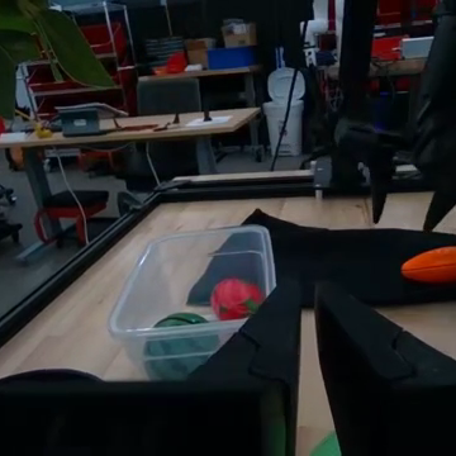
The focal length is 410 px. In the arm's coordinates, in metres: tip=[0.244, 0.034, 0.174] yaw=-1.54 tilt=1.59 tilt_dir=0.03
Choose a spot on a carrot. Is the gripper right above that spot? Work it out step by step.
Carrot: at (445, 264)
Going straight down, the gripper lands: below the picture
Gap right in the picture ≈ 0.166 m
Gap up in the picture ≈ 0.310 m
Picture right, in the arm's axes = (cos(yaw), sin(yaw)) = (cos(-1.54), sin(-1.54)) = (0.031, -1.000)
Picture up, in the arm's axes = (-sin(yaw), cos(yaw)) = (1.000, 0.031)
Move = gap right · picture right + gap up · picture up = 0.166 · (0.031, -1.000) + 0.310 · (1.000, 0.031) = (0.315, -0.156) m
Goal = tip + move = (0.244, 0.034) + (0.315, -0.156) = (0.559, -0.122) m
Distance to move = √(0.315² + (-0.156)²) = 0.352 m
Lined up (within 0.02 m)? 0.352 ≥ 0.02, so no
